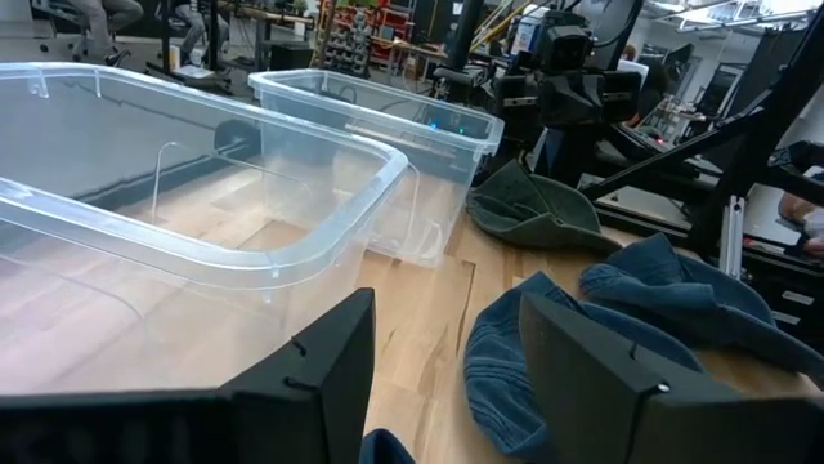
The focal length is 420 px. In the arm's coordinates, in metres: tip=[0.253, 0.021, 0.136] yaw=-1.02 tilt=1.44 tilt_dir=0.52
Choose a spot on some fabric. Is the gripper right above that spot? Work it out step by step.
Fabric: at (697, 309)
Spot straight below the gripper: below the picture
Error right in the picture ≈ 0.289 m
Error up in the picture ≈ 0.231 m
Picture right, in the arm's axes = (cos(yaw), sin(yaw)) = (cos(-1.02), sin(-1.02)) = (0.523, -0.852)
Picture up, in the arm's axes = (-sin(yaw), cos(yaw)) = (0.852, 0.523)
Move = error right × picture right + error up × picture up = 0.289 × (0.523, -0.852) + 0.231 × (0.852, 0.523) = (0.348, -0.125) m
Target = tip + move = (0.253, 0.021) + (0.348, -0.125) = (0.601, -0.104) m
Length of the move = √(0.348² + (-0.125)²) = 0.370 m
Lined up (within 0.02 m)? 0.370 ≥ 0.02, so no
